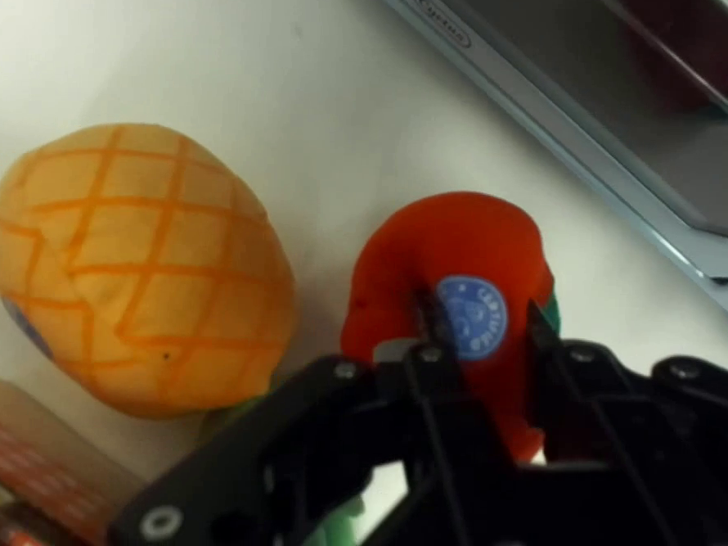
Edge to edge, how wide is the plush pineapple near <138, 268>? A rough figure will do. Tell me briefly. The breadth of the plush pineapple near <138, 268> is about 8 centimeters.
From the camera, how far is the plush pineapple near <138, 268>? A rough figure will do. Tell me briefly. The z-distance from the camera to the plush pineapple near <138, 268> is 16 centimeters.
